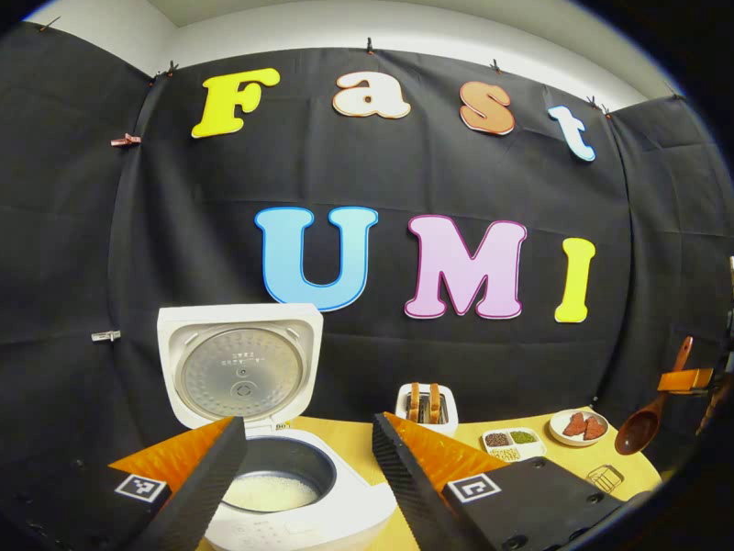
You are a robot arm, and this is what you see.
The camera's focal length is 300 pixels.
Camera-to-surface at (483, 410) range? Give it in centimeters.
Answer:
I'd say 77.4cm.
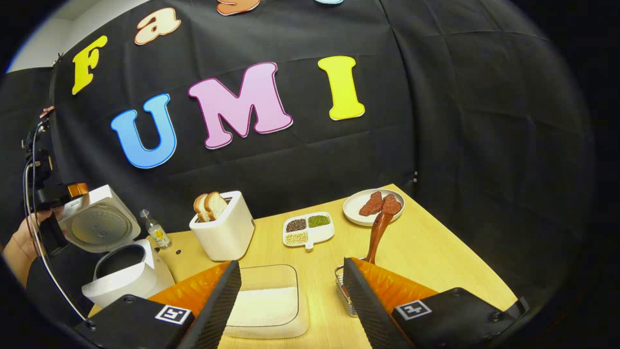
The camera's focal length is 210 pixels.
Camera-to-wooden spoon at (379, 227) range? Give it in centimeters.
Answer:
I'd say 33.2cm.
